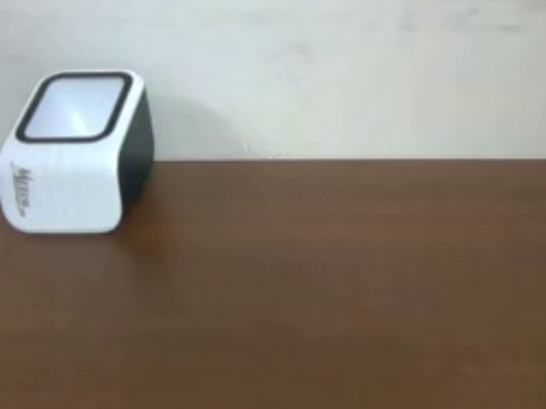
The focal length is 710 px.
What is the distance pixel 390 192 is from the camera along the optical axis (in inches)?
22.59

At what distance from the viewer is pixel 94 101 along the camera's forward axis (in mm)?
574

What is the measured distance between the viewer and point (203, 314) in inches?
17.24

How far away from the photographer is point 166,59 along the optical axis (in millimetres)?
632

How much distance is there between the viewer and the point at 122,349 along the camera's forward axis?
16.37 inches

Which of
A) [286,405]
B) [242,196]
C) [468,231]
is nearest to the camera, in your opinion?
[286,405]

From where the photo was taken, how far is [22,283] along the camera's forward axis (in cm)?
49.0

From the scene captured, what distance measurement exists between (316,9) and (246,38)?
0.210 feet

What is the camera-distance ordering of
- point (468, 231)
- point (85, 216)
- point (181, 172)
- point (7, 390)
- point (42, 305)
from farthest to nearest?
point (181, 172), point (85, 216), point (468, 231), point (42, 305), point (7, 390)

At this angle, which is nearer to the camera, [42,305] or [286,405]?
[286,405]

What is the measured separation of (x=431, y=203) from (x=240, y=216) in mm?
150

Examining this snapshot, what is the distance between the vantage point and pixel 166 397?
374mm

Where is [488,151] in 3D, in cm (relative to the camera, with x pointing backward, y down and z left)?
(-62.0, -4.8, -19.5)

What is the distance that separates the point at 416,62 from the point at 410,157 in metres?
0.087

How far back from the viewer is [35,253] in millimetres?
529

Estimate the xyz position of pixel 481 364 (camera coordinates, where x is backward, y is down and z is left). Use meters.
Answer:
(-0.371, 0.087, -0.114)

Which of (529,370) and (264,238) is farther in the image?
(264,238)

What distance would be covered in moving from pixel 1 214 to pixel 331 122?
28.1 centimetres

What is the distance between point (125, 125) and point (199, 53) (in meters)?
0.113

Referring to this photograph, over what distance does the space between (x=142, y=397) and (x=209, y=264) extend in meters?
0.133

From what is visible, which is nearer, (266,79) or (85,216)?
(85,216)

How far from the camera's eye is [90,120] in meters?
0.556

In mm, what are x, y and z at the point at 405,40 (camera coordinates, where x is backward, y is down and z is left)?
(-590, -137, -113)
